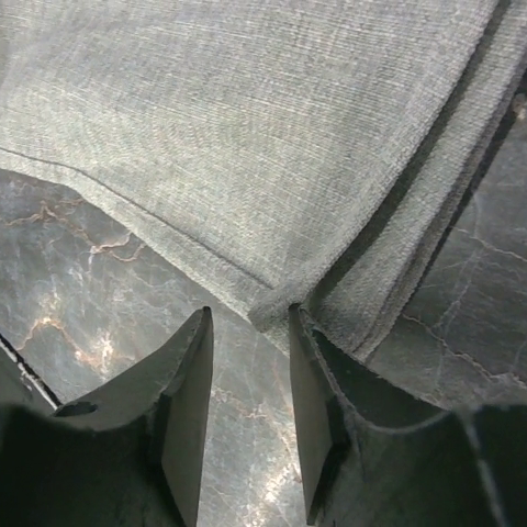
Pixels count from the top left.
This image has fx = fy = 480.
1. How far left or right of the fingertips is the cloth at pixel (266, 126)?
0.2 inches right
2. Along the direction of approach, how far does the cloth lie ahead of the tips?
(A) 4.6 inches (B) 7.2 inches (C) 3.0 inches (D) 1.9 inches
D
